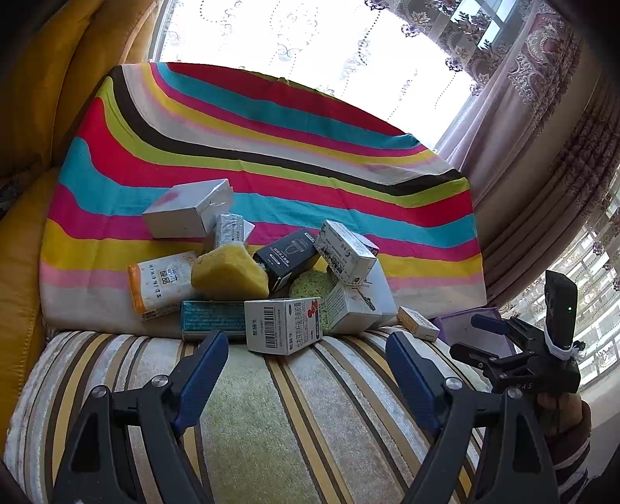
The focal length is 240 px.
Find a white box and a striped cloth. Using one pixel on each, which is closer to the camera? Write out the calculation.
White box: at (278, 326), depth ≈ 16.9 cm
Striped cloth: at (300, 156), depth ≈ 51.4 cm
Depths: 16.9 < 51.4
Closer to the camera: white box
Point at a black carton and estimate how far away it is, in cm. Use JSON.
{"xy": [291, 254], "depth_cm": 25.3}
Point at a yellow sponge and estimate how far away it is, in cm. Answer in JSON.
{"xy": [224, 273], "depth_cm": 17.9}
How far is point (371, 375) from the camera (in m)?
0.168
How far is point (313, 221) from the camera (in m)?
0.368
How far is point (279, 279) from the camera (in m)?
0.233
